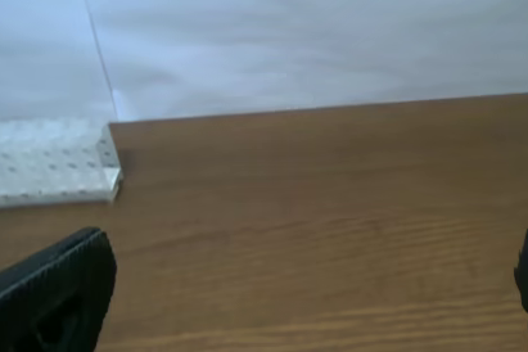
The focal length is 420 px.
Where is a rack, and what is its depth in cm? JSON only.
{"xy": [26, 162], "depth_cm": 47.5}
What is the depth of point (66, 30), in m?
0.580
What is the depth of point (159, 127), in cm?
66.1
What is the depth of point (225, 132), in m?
0.649
